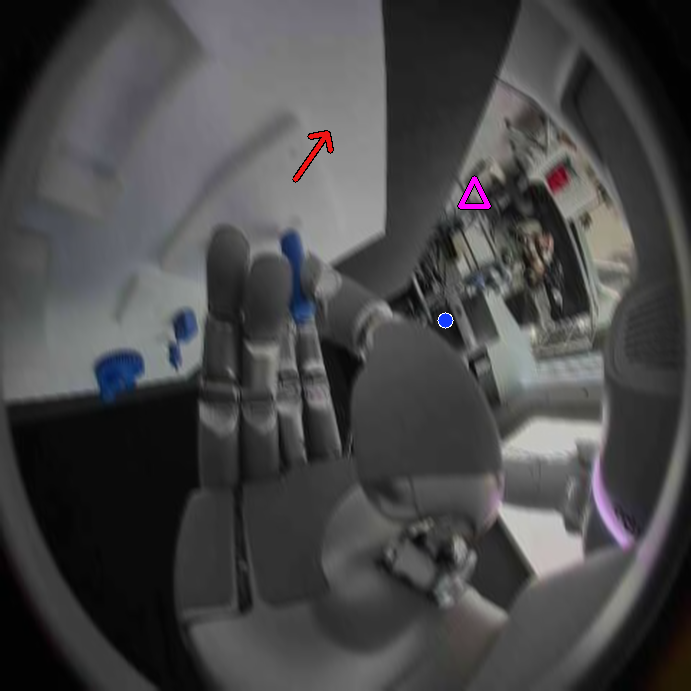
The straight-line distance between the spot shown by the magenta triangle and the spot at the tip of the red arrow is 240.6 cm.
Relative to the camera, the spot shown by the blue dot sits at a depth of 123.8 cm.
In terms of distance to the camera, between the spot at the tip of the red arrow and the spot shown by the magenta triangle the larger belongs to the spot shown by the magenta triangle.
